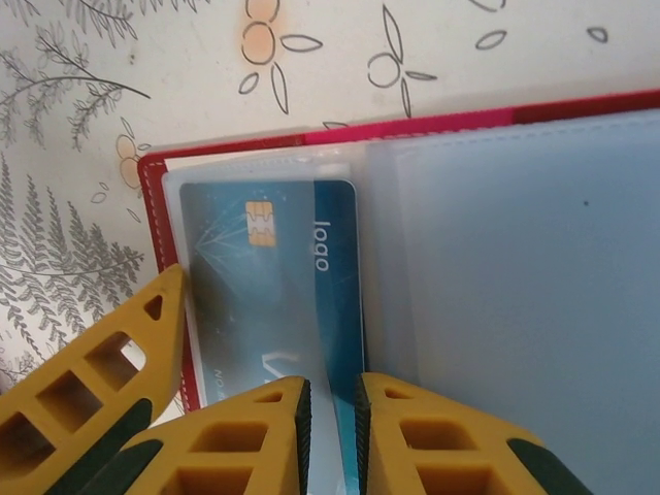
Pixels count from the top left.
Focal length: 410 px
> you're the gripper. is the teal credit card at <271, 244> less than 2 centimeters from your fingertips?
No.
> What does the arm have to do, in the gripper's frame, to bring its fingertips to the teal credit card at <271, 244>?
1.5 centimeters left, then 2.9 centimeters up, then 1.9 centimeters forward.
